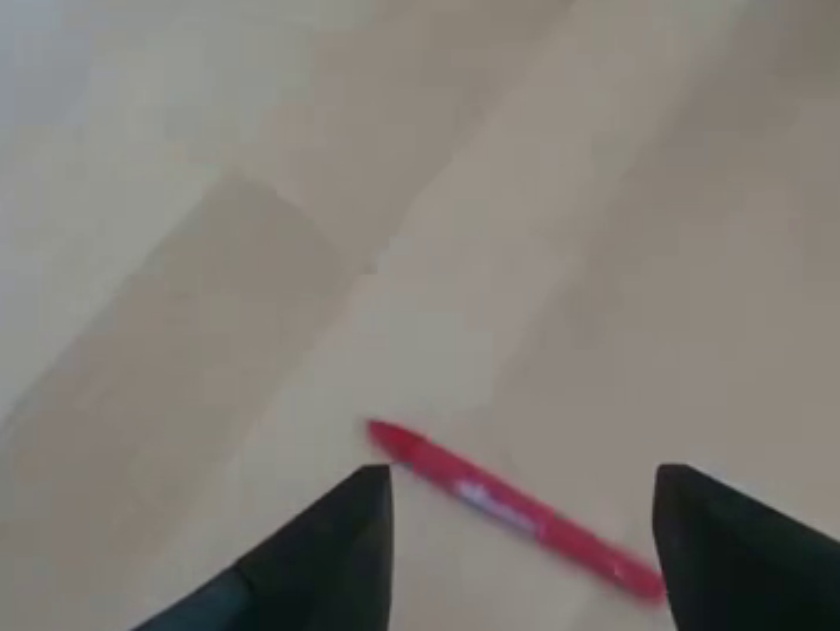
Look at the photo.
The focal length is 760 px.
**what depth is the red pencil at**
0.195 m, roughly.

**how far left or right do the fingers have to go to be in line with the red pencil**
About 0.015 m left.

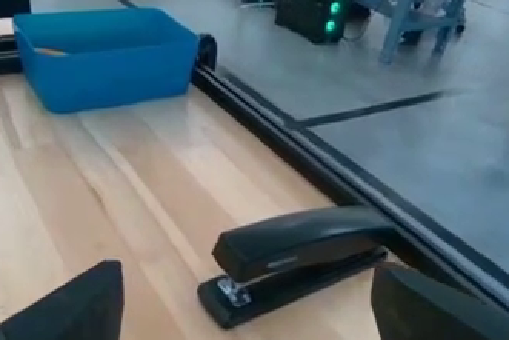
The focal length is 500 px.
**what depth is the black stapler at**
0.324 m, roughly.

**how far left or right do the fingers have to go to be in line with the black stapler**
About 0.038 m right.

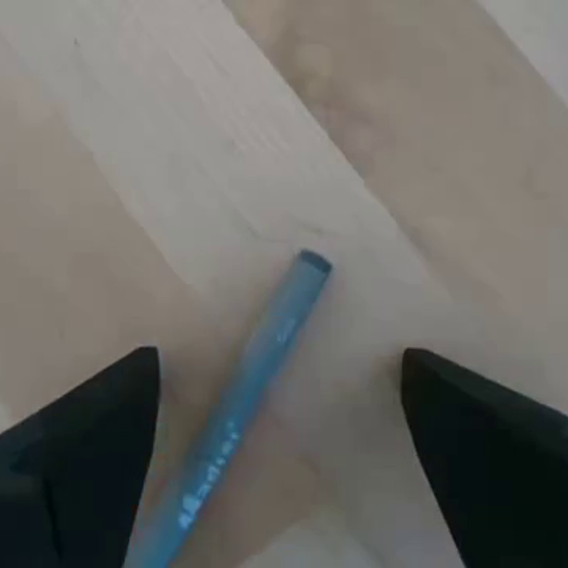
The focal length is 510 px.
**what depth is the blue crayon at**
0.104 m, roughly.

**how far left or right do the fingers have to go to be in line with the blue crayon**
About 0.028 m left.

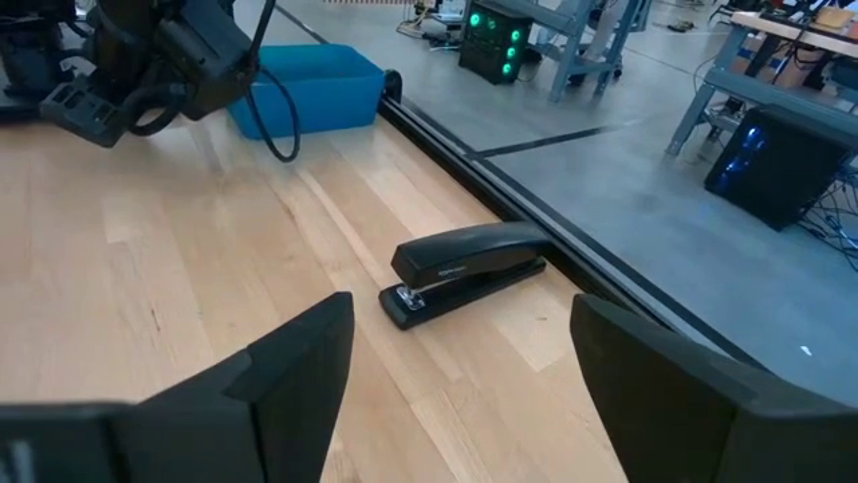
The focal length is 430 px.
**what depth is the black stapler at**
0.318 m, roughly.

